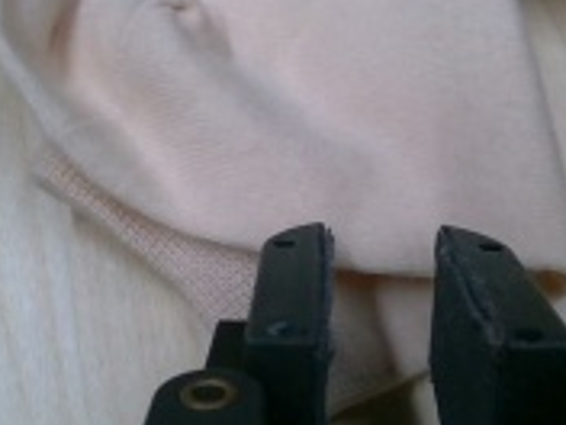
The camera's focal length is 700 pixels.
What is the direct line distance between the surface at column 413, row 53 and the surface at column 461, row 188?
The distance is about 0.031 meters.
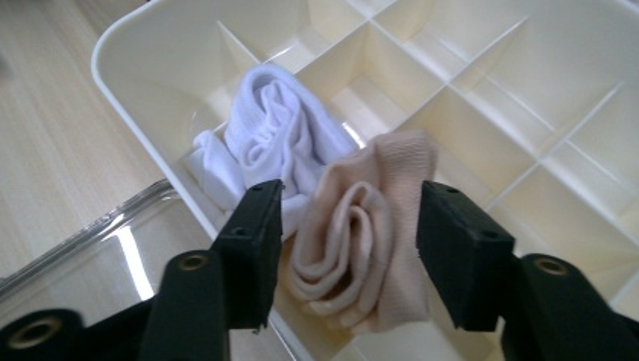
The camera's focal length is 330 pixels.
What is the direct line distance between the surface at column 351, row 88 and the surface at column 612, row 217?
The distance is about 0.166 meters.
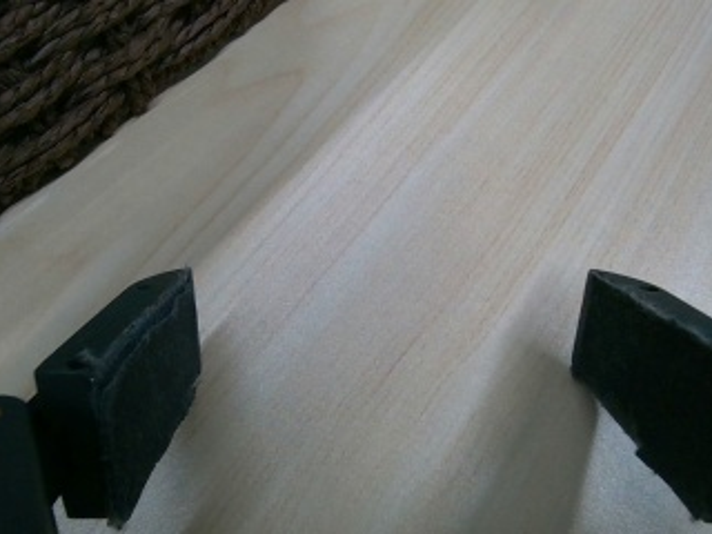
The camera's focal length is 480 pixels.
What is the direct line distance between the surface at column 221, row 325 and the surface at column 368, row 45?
The distance is about 0.100 meters.
